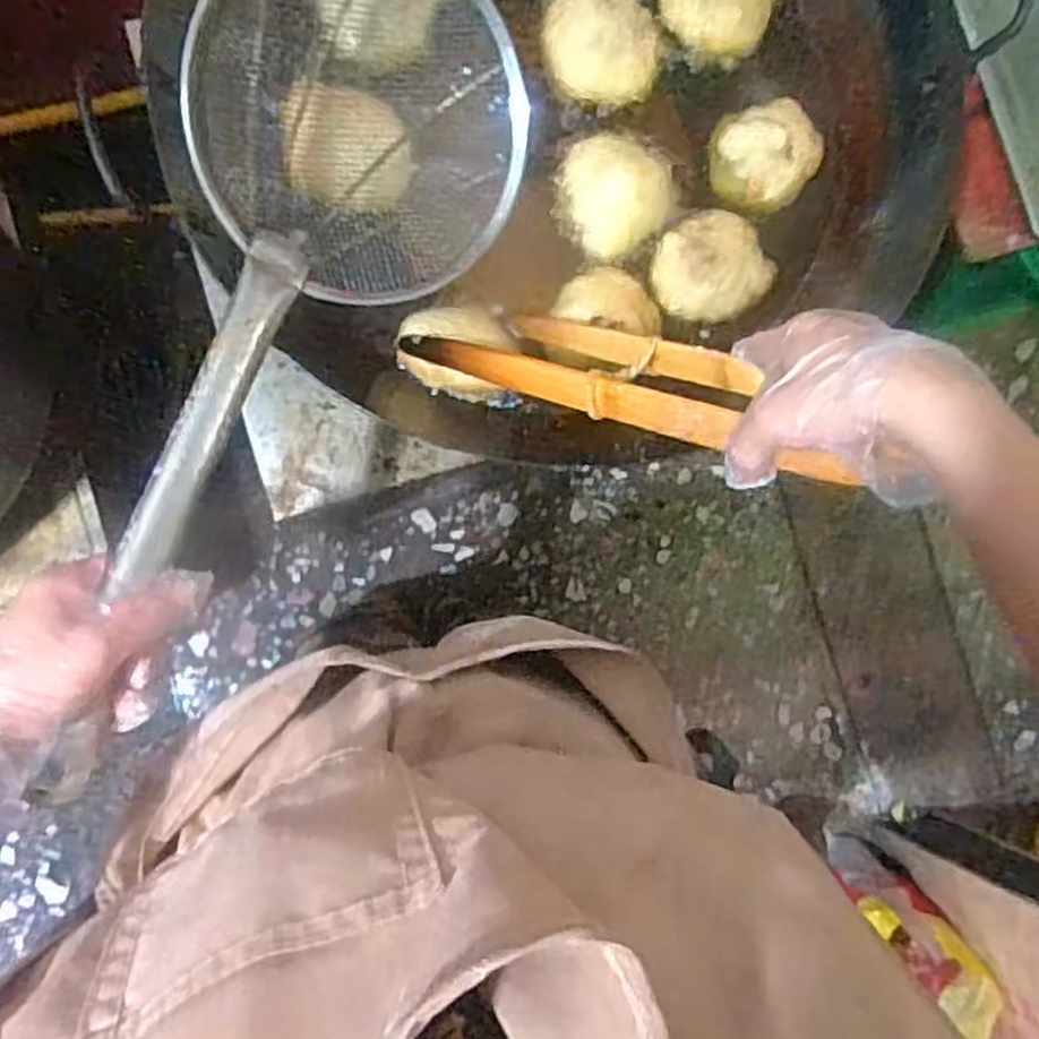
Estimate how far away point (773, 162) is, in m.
0.625
